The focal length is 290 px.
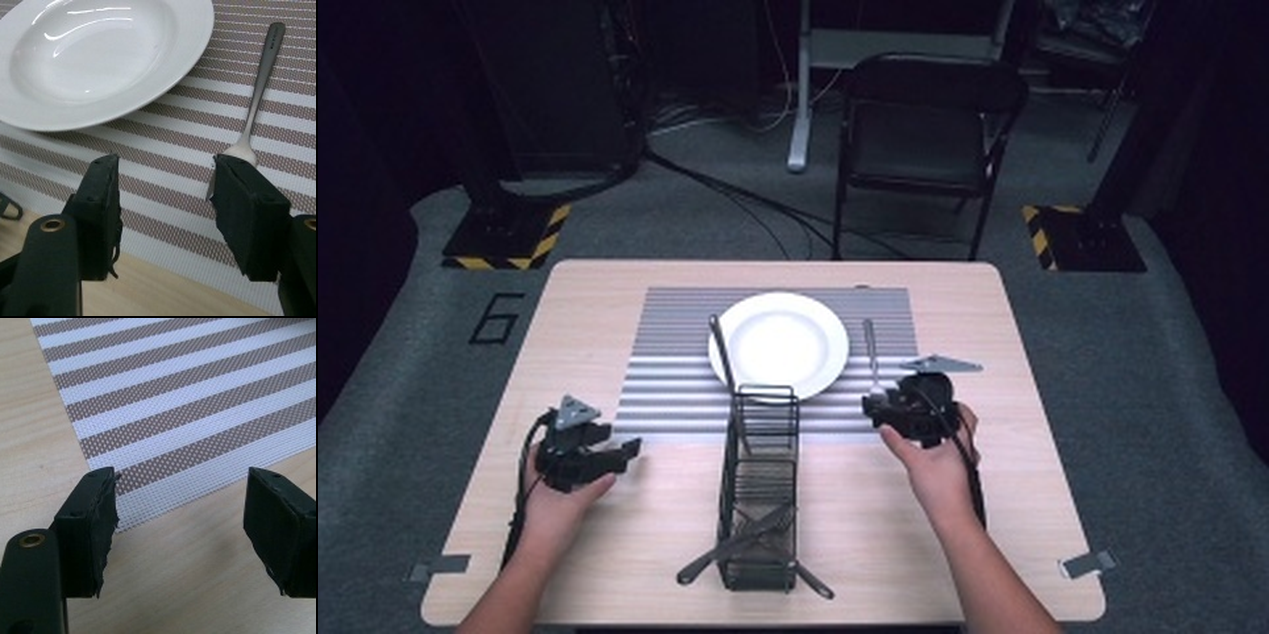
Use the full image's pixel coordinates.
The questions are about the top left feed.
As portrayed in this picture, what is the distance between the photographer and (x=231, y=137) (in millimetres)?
205

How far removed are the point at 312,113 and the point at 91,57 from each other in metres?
0.191

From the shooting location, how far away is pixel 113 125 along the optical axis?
0.745ft

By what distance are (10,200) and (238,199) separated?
160 millimetres

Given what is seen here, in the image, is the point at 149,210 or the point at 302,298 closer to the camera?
the point at 302,298

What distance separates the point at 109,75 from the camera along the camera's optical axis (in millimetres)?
246

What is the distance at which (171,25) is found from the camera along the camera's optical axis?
9.64 inches

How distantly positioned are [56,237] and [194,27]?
0.679ft

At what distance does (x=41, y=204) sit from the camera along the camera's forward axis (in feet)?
0.657

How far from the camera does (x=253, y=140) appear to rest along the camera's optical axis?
0.201m

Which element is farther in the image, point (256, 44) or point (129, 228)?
point (256, 44)

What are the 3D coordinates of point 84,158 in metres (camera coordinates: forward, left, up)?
(0.215, 0.056, -0.001)

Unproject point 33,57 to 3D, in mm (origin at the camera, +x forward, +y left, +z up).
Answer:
(269, 120, 97)

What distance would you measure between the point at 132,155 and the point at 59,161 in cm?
5.8

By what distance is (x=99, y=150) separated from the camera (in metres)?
0.217

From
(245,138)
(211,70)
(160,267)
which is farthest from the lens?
(211,70)

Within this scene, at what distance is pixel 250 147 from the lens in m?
0.196
